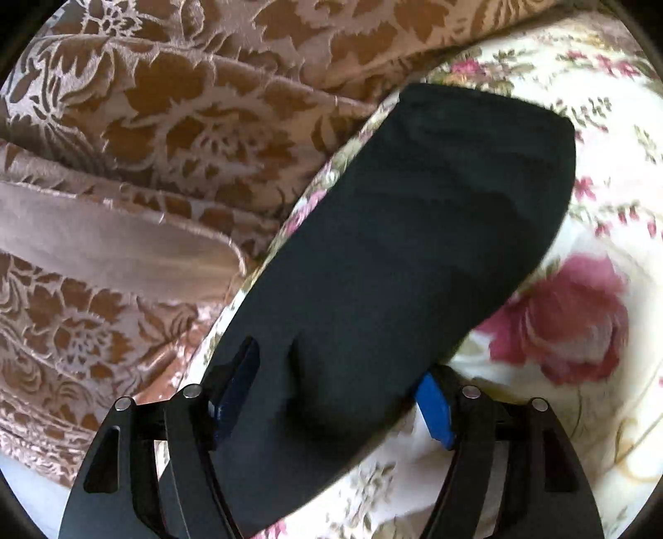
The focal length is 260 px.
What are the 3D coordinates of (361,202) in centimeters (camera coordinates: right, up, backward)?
(1.7, 4.3, -14.3)

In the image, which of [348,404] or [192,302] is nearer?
[348,404]

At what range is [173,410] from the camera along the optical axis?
2.41 inches

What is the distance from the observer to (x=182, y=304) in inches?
11.99

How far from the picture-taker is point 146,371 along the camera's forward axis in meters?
0.300

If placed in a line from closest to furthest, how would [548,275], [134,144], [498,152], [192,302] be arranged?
1. [548,275]
2. [498,152]
3. [134,144]
4. [192,302]

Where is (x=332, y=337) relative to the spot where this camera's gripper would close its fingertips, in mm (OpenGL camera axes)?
(-1, 7, 5)

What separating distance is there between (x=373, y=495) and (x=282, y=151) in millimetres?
270

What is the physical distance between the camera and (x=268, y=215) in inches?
10.27

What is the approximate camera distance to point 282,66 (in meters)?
0.160

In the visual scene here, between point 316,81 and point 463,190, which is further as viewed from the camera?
point 316,81

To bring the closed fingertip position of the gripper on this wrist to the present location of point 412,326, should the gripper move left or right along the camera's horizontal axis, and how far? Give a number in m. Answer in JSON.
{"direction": "right", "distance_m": 0.033}

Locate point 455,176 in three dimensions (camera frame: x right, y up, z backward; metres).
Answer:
(0.063, 0.052, -0.112)

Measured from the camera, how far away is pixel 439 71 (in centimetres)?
16.5

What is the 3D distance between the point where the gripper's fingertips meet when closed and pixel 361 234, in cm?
6.2

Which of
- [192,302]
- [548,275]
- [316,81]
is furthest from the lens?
[192,302]

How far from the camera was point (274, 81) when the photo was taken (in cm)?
16.5

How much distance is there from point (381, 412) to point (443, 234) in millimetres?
83

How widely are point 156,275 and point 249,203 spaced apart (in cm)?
11.8

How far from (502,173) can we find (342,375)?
124 millimetres

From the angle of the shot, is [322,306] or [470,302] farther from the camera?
[322,306]

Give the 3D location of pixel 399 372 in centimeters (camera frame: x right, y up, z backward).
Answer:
(2.8, -3.9, -9.9)

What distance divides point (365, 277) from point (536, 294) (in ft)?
0.262

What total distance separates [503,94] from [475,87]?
2.9cm

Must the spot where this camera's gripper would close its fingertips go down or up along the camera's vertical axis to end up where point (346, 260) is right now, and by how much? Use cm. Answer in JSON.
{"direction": "up", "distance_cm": 4.6}

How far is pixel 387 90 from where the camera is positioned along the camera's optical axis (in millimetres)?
210

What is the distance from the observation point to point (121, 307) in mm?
250
